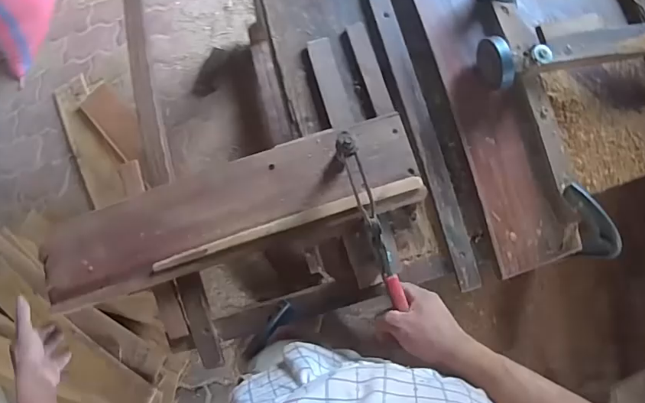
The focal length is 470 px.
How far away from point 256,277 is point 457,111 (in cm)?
85.5

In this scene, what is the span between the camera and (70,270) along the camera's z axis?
0.623 metres

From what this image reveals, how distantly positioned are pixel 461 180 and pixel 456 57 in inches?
7.37

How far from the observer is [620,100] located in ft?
2.277

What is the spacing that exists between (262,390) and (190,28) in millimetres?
1288

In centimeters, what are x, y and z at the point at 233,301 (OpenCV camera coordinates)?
(-27.0, 29.2, 136.5)

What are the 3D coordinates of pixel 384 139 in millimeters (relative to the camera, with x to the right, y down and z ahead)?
(85, -86, 647)

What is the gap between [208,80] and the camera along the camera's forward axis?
142.6cm

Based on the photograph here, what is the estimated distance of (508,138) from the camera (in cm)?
65.9

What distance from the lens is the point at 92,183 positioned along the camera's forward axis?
1.387 metres

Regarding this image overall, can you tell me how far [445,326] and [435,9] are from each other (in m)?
0.479

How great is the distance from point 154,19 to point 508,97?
49.76 inches

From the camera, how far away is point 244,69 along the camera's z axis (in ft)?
4.640

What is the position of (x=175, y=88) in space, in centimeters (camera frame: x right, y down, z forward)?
(-47.9, -35.8, 143.8)

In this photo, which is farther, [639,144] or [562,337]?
[562,337]

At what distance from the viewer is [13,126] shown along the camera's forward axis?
1.438 meters

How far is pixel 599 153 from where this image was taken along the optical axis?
68.5cm

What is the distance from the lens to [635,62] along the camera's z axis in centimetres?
70.5

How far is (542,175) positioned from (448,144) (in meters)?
0.148
